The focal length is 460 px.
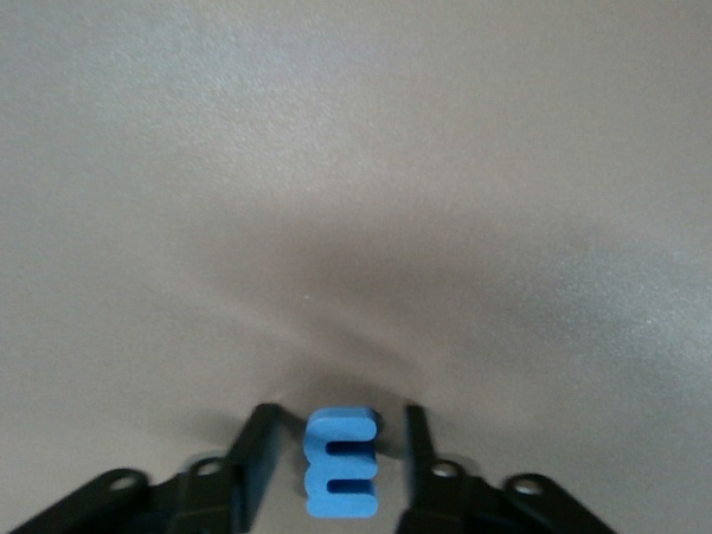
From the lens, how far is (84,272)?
0.15 metres

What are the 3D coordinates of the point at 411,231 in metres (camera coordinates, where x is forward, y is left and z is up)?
(0.144, -0.017, 0.011)

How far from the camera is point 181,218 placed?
145mm

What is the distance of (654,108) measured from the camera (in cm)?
13.5

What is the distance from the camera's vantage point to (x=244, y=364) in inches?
6.00

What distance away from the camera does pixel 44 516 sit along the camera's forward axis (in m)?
0.10

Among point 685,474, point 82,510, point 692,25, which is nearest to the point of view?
point 82,510

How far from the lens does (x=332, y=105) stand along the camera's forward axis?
138mm

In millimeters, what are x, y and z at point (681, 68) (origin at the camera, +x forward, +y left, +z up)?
(133, -97, 59)

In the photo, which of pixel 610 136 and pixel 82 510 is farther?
pixel 610 136

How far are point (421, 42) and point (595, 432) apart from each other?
0.14m

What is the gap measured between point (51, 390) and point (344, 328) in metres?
0.10

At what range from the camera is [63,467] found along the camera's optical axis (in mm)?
160

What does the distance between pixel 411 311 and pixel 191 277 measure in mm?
71

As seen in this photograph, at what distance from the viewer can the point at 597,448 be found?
154 mm

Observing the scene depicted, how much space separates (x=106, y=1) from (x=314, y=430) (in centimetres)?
14.4
